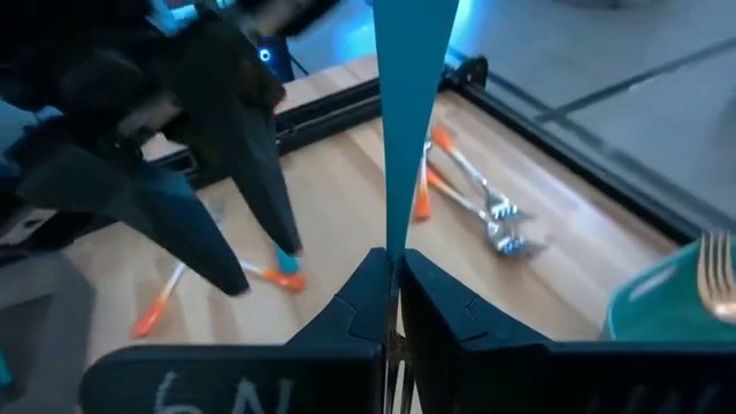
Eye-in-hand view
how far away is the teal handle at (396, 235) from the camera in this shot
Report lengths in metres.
The depth of the teal handle at (396, 235) is 0.098 m.
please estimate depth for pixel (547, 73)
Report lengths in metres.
Looking through the camera, pixel (547, 73) is about 2.215 m away.
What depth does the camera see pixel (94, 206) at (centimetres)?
Relative to the camera, pixel (94, 206) sits at a depth of 13.3 cm.
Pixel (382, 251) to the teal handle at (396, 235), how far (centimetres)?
A string stretched from pixel (382, 251) to the teal handle at (396, 235) would measure 0.9 cm.
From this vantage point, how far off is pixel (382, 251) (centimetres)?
The range from the camera to pixel (382, 251) is 10.4 cm.
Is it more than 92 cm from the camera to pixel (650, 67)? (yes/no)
yes
